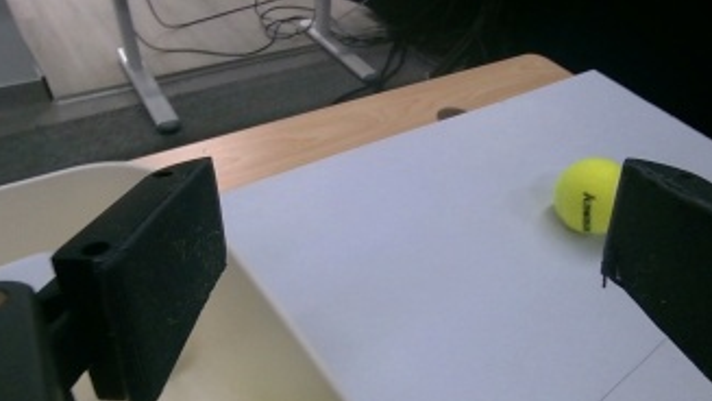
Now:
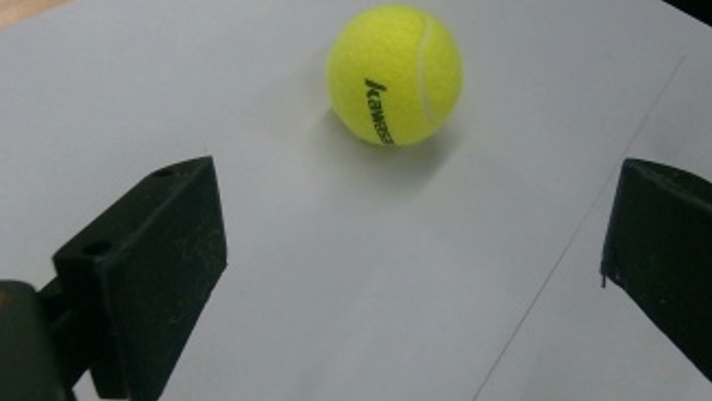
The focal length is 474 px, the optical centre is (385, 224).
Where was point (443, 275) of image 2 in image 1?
[614, 307]
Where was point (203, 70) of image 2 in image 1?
[476, 177]
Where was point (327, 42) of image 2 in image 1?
[543, 172]
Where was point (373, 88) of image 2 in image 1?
[587, 197]
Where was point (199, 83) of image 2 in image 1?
[475, 183]
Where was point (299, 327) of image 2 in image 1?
[534, 311]
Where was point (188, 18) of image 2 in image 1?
[466, 148]
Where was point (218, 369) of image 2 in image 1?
[495, 319]
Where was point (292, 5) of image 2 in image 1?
[522, 149]
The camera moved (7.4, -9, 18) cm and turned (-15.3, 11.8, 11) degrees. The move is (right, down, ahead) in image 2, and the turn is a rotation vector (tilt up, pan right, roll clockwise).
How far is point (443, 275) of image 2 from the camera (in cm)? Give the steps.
Match in image 1: (614, 307)
Lens distortion: small
With the camera's turn undone = (614, 307) rotated by (15.3, -11.8, -11) degrees = (502, 145)
Shift in y = 145 - 275 = -130 px
Pixels from centre = 145 - 224 = -79 px
Depth = (focal length × move down - pixels from centre × move ahead) / shift = (474 × (-9) - (-79) × 18) / (-130) = (-4266 - (-1422)) / (-130) = -2844 / (-130) = 21.9 cm
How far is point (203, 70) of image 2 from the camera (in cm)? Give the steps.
Match in image 1: (476, 177)
Lens distortion: small
With the camera's turn undone = (476, 177) rotated by (15.3, -11.8, -11) degrees = (356, 36)
Shift in x = 356 - 203 = 153 px
Pixels from centre = 356 - 385 = -29 px
Depth = (focal length × move right - pixels from centre × move ahead) / shift = (474 × 7.4 - (-29) × 18) / 153 = (3507.6 - (-522)) / 153 = 4029.6 / 153 = 26.3 cm
